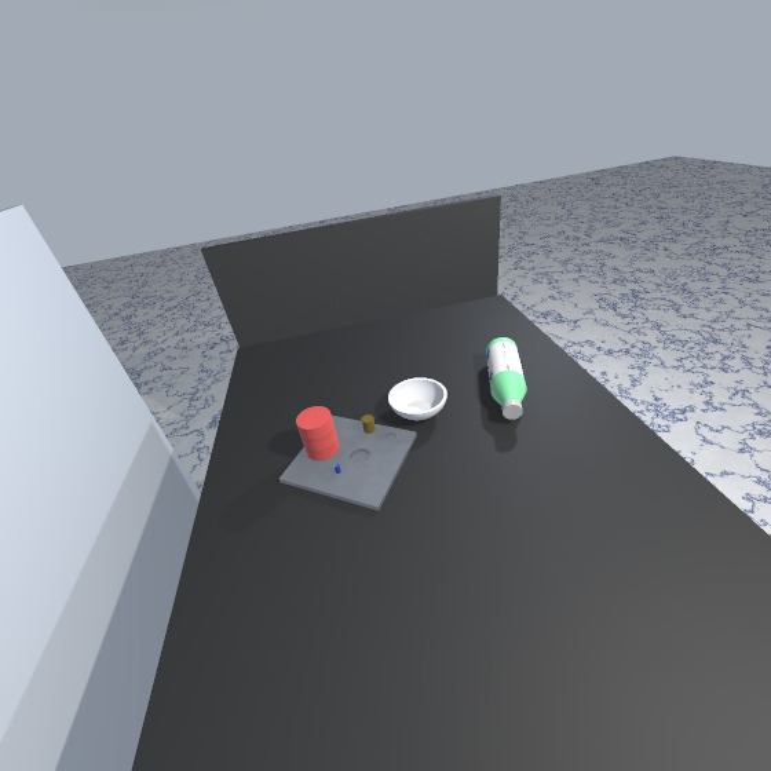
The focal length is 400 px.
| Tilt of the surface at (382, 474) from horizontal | 0 deg |
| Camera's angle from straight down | 54 deg |
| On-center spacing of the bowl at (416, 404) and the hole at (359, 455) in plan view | 0.140 m |
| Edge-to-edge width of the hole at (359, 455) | 0.031 m |
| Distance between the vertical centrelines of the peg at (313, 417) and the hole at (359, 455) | 0.066 m |
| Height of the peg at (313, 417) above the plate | 0.066 m |
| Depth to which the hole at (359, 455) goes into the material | 0.007 m |
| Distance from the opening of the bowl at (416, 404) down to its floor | 0.032 m |
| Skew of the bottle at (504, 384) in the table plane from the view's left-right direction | 82 deg |
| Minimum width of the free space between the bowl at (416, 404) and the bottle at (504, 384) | 0.074 m |
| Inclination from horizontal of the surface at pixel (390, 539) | 0 deg |
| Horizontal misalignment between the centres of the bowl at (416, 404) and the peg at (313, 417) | 0.177 m |
